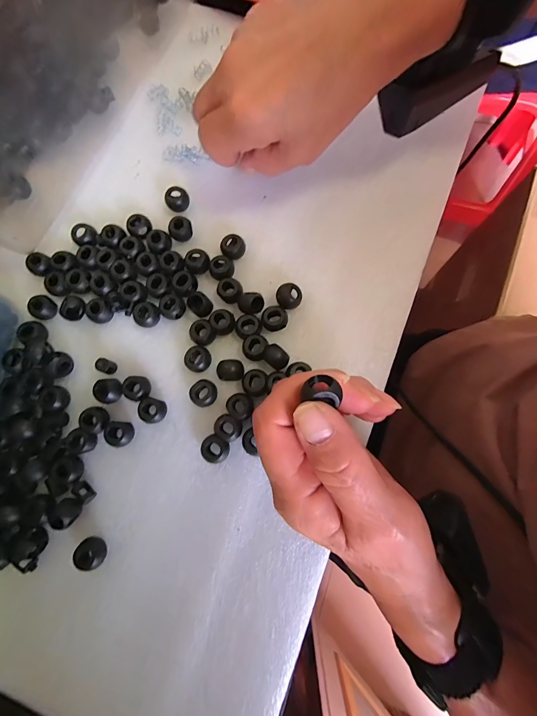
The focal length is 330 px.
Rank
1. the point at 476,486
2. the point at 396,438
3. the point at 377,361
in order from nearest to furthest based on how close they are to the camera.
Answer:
the point at 377,361 → the point at 476,486 → the point at 396,438

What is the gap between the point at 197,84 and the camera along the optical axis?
309 millimetres

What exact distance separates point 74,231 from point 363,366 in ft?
0.81

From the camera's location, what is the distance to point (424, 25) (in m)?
0.17

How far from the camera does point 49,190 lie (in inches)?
11.07

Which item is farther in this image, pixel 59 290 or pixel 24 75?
pixel 24 75

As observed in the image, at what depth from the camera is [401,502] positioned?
14.1cm

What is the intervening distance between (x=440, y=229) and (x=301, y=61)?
153.5cm

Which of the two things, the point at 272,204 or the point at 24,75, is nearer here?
the point at 272,204

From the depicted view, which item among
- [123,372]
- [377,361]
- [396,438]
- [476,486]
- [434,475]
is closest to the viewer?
[377,361]

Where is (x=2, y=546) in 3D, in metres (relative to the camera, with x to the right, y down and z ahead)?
(-0.191, 0.136, 0.239)

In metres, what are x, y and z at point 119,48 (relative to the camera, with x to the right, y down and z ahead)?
(-0.139, -0.289, 0.316)

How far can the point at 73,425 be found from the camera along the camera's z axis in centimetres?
24.1

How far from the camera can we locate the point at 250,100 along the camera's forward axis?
0.19 m

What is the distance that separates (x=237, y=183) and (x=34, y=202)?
0.548 ft

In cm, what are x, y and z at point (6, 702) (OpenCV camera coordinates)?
(-21.7, 28.6, 27.4)

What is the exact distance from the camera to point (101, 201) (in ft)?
0.92

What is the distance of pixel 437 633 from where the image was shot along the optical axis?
0.563 ft

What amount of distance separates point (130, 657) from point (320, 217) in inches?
19.18

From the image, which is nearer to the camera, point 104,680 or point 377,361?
point 377,361

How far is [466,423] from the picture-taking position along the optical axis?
311 millimetres

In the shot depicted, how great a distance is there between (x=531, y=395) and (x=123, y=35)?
498mm

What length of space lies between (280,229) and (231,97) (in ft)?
0.30
